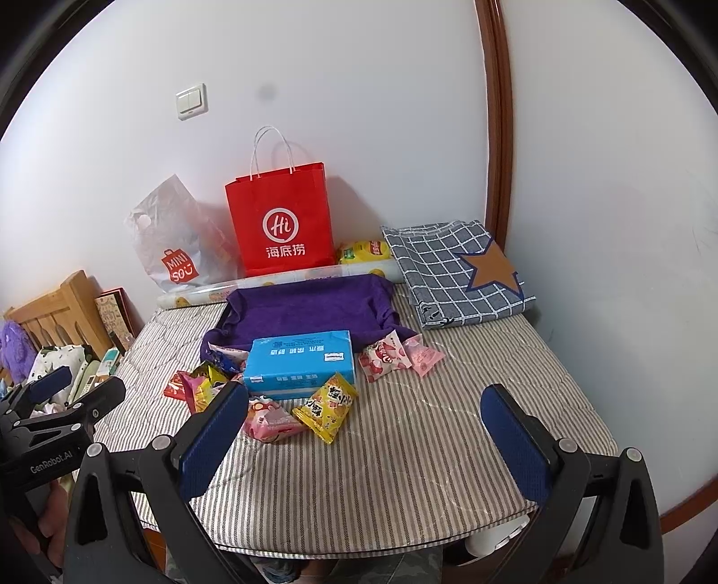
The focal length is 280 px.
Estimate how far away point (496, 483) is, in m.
0.249
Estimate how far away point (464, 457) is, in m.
0.286
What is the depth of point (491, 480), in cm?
25.4
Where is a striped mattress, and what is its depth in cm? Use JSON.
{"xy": [412, 473], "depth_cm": 27.9}
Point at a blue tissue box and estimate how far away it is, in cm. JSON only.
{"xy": [285, 368], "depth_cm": 35.6}
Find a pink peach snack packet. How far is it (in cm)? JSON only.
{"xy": [422, 356], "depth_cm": 40.9}
